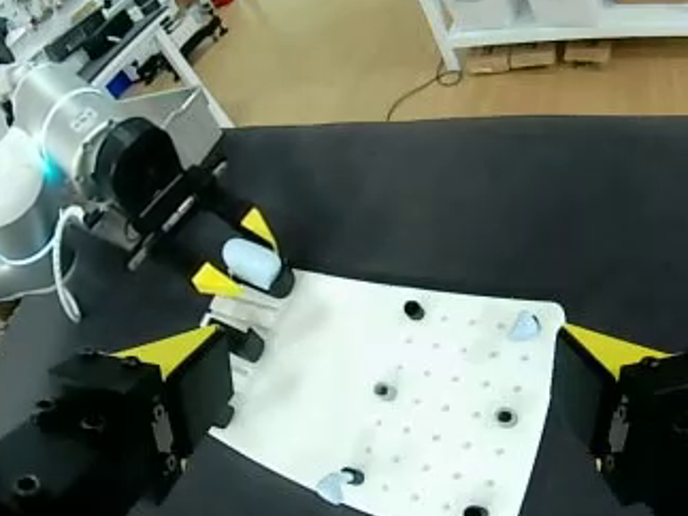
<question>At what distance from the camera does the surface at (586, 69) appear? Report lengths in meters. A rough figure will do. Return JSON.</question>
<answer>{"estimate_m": 1.35}</answer>
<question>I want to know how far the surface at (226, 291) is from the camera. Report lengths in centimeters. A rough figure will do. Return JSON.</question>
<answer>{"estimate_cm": 36}</answer>
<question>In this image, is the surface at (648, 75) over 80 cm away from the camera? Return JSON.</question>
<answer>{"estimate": true}</answer>
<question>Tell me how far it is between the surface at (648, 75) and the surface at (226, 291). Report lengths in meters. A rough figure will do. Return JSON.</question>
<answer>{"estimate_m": 1.55}</answer>
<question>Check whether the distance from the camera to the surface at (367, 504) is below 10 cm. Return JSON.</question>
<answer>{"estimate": false}</answer>
